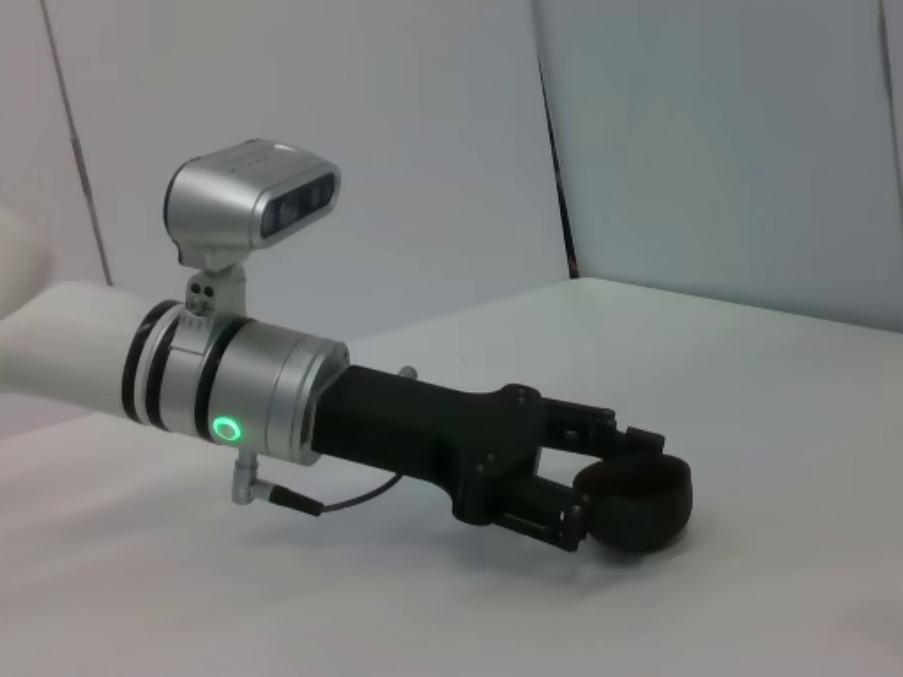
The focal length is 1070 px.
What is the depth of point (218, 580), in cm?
49.7
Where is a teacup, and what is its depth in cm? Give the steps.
Pixel: (642, 504)
Edge pixels: (587, 510), (692, 497)
Apparent span = √((692 - 587)² + (510 - 497)²) = 106 px
True span ≈ 4.6 cm
Distance = focal length × true span / apparent span = 1070 × 4.6 / 106 = 46.4 cm
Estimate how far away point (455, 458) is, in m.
0.445
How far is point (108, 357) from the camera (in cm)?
46.8
